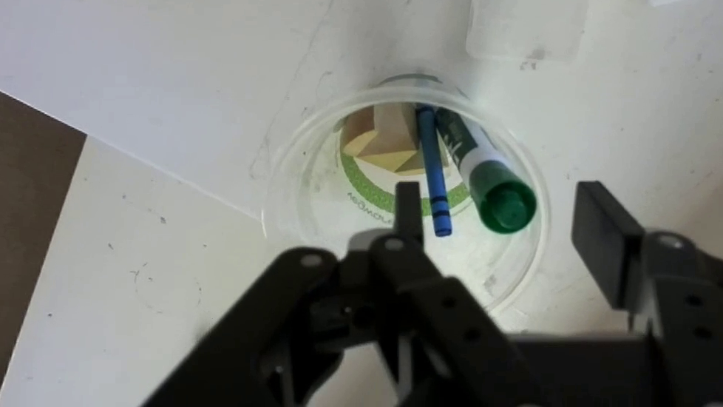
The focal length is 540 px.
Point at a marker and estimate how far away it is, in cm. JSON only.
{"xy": [503, 194], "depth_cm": 16.8}
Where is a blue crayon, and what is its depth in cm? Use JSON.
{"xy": [430, 150], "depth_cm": 23.6}
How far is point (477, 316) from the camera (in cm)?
9.2
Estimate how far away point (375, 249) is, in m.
0.122
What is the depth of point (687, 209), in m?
0.304
